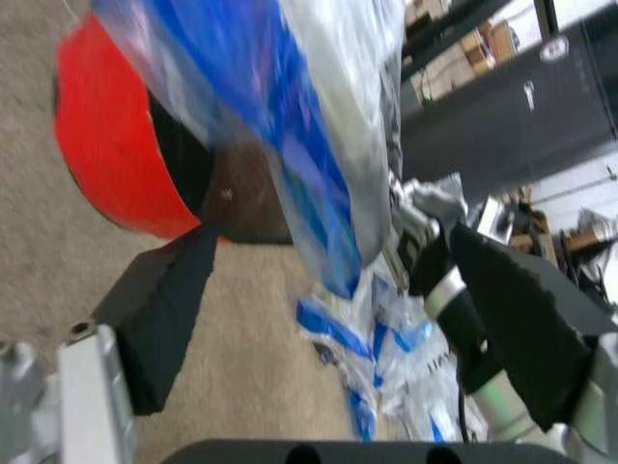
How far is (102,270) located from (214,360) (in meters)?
0.191

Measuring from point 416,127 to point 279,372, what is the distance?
547 millimetres

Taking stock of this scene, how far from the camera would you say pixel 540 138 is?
0.622 metres

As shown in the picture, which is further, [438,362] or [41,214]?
[438,362]

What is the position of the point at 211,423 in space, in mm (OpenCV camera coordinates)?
(-146, 216, 476)

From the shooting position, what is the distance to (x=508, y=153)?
0.660 m

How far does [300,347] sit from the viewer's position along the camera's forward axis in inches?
25.76

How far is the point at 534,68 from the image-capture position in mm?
623

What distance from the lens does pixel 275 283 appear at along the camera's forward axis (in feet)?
2.114

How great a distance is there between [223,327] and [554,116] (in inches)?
27.04

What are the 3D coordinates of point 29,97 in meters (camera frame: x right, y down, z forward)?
(-0.349, -0.129, 0.390)

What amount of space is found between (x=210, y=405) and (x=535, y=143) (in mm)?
710

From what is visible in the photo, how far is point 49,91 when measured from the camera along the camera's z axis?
0.408 metres

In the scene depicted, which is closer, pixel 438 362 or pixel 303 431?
pixel 303 431

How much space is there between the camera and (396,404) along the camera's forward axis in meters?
0.790

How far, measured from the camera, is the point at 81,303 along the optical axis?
383 millimetres

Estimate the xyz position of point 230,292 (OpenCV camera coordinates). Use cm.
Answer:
(-13.7, 7.7, 55.7)

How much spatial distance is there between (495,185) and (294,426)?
576 mm

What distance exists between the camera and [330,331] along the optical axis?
2.049ft

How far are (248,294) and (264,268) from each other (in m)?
0.060

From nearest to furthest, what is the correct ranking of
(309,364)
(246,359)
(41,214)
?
(41,214)
(246,359)
(309,364)

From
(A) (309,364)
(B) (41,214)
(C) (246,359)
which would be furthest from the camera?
(A) (309,364)
